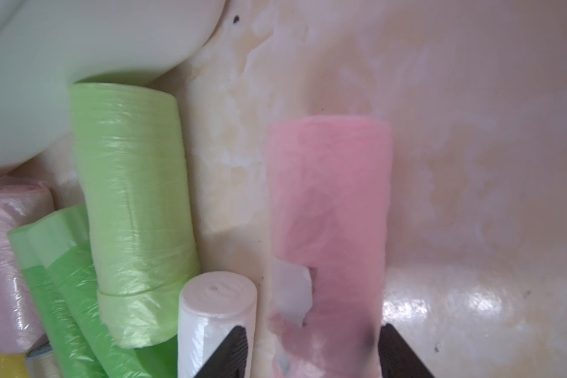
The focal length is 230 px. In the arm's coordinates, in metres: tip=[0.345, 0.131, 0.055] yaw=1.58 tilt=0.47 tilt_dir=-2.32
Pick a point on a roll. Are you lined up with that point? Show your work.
Roll: at (129, 153)
Spot straight below the gripper: (309, 339)
Gap right in the image ≈ -0.097 m
Gap up in the image ≈ 0.072 m
Image right, in the arm's axes = (cos(yaw), sin(yaw)) = (cos(1.58), sin(1.58)) = (-0.009, 1.000)
Image up, in the arm's axes = (-sin(yaw), cos(yaw)) = (-1.000, -0.009)
Move = gap right · image right + gap up · image up = -0.097 · (-0.009, 1.000) + 0.072 · (-1.000, -0.009) = (-0.071, -0.098) m
Goal = tip + move = (0.345, 0.131) + (-0.071, -0.098) = (0.274, 0.033) m
Distance to move = √((-0.071)² + (-0.098)²) = 0.121 m
Lined up (within 0.02 m)? 0.121 ≥ 0.02, so no
